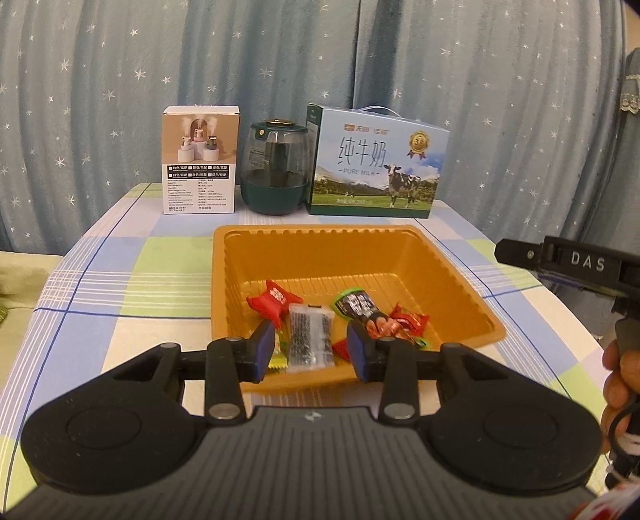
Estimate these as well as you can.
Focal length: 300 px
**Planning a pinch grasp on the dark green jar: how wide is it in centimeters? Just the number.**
12.6

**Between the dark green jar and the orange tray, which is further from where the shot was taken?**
dark green jar

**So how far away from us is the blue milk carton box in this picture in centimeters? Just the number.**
54.6

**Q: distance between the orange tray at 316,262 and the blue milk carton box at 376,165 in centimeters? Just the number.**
27.0

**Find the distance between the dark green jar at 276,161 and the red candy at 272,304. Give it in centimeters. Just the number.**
29.3

